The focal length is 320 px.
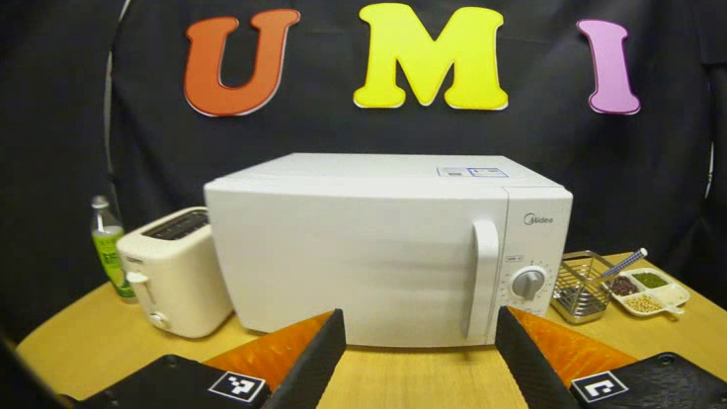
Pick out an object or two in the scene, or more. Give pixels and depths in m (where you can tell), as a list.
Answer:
- wire basket (580, 287)
- small bottle (108, 247)
- toaster (172, 270): 0.334 m
- dial (528, 284): 0.290 m
- microwave oven (383, 249): 0.311 m
- divided dish (648, 290): 0.347 m

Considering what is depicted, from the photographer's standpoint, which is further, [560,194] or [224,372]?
[560,194]

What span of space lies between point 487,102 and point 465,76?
82 mm

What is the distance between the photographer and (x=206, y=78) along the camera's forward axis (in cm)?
68.2

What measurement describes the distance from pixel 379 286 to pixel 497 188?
0.17 m

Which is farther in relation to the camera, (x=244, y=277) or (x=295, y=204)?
(x=244, y=277)

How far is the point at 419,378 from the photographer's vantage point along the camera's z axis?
0.31 metres

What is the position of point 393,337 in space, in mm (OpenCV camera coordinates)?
(29, 182, 350)

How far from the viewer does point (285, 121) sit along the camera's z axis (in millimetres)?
683

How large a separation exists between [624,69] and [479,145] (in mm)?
461

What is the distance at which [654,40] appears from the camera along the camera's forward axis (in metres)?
0.48

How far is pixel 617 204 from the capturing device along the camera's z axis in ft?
2.01

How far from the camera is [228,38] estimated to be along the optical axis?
65.2 cm

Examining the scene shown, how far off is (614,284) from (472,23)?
0.69m

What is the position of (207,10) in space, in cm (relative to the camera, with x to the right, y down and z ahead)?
(-47.0, -57.0, 63.6)

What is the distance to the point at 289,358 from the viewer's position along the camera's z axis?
106 millimetres

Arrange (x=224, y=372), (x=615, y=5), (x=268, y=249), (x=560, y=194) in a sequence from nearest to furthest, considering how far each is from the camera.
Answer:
(x=224, y=372) → (x=560, y=194) → (x=268, y=249) → (x=615, y=5)

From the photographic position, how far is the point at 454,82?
61.5cm
